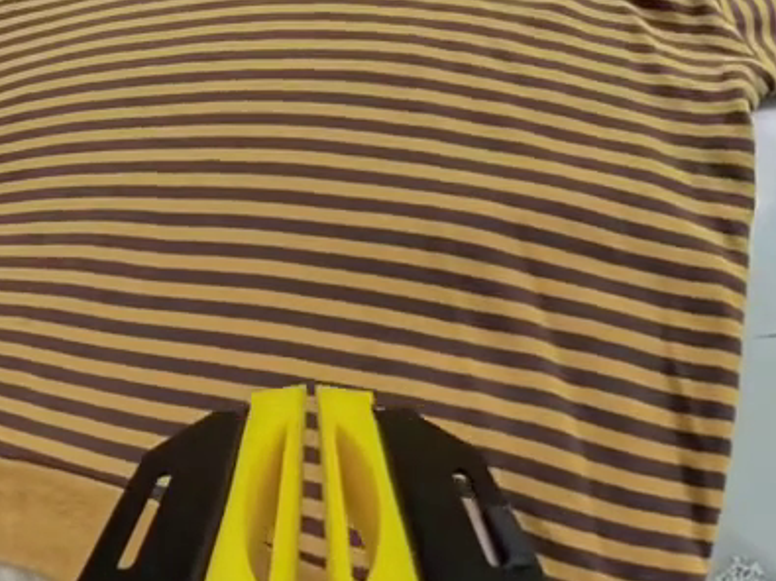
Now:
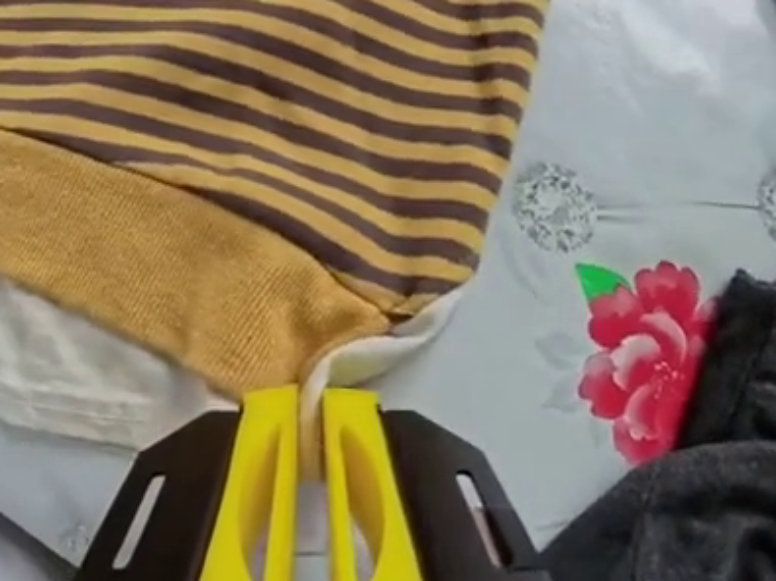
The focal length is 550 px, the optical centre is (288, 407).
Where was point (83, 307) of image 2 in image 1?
out of view
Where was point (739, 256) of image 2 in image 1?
out of view
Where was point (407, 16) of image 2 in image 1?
[638, 430]
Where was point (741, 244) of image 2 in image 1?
out of view
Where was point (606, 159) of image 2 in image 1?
out of view
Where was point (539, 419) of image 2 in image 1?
out of view
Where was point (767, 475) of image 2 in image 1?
out of view
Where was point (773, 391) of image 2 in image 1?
out of view
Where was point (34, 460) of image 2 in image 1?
out of view
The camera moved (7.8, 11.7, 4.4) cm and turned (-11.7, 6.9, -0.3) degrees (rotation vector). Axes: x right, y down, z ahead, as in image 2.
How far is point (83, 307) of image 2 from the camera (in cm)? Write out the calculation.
In image 1: out of view, so can't triangulate
Estimated depth ≈ 19.4 cm
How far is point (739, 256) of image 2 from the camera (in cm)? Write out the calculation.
In image 1: out of view, so can't triangulate
Estimated depth ≈ 18.0 cm
